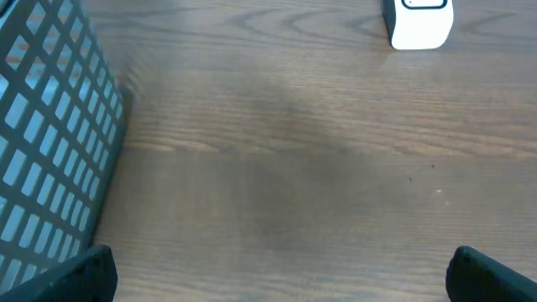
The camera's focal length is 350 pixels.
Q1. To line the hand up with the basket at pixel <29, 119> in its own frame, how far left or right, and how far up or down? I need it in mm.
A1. left: 196 millimetres / down: 31 millimetres

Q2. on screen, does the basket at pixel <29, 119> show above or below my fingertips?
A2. above

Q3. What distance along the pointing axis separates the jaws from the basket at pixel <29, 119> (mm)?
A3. roughly 180 millimetres

